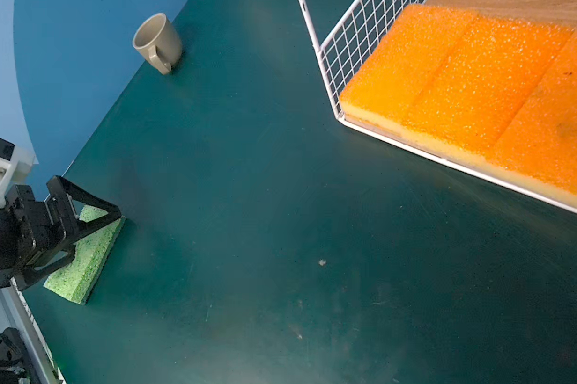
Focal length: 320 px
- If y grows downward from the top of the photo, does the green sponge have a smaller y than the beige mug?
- no
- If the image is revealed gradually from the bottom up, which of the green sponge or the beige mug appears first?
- the green sponge
